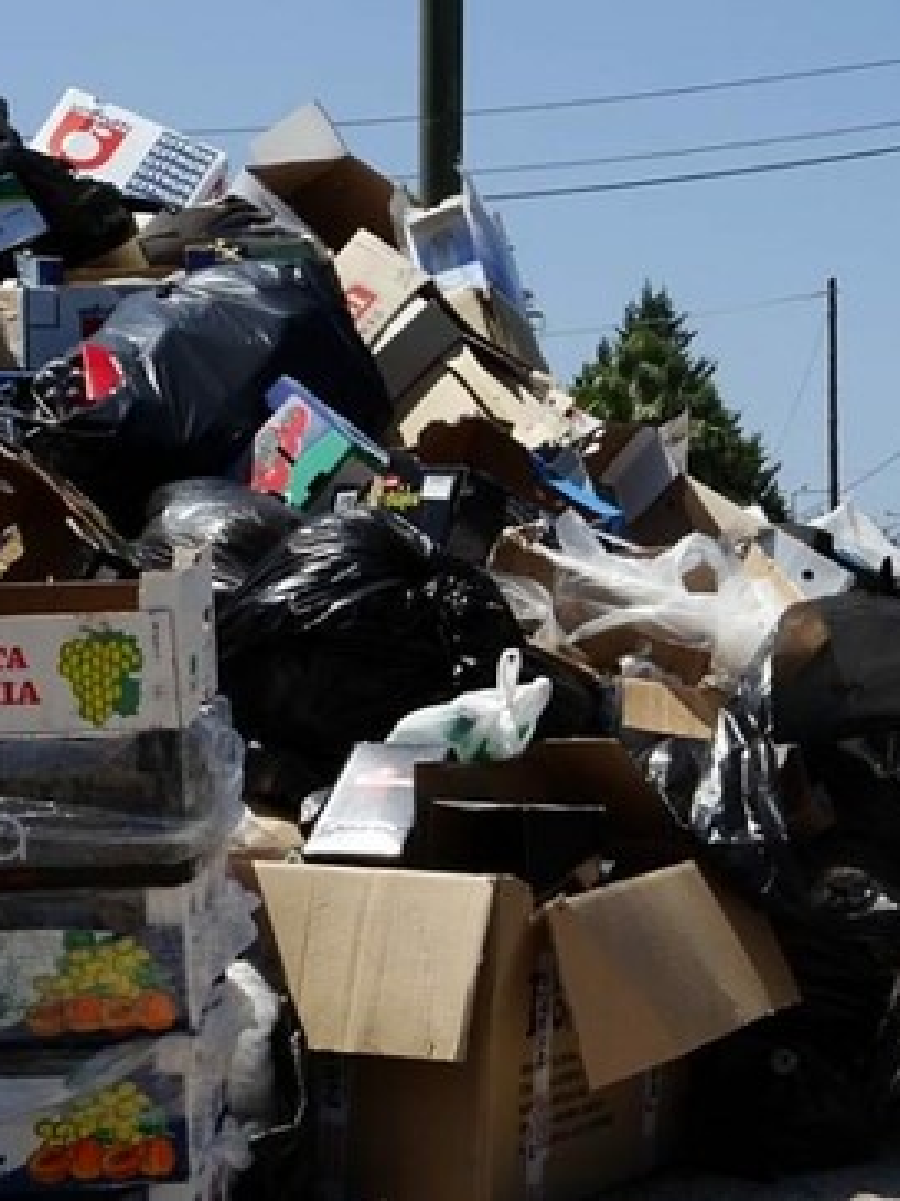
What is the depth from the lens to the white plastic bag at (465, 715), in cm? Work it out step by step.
Edges: (382, 744), (522, 653)
True size across the line of sight ≈ 35.2 cm
Size in the image = √((522 − 382)² + (744 − 653)²) = 167 px
Focal length ≈ 2600 px
Depth = focal length × true size / size in the image = 2600 × 35.2 / 167 = 548.0 cm
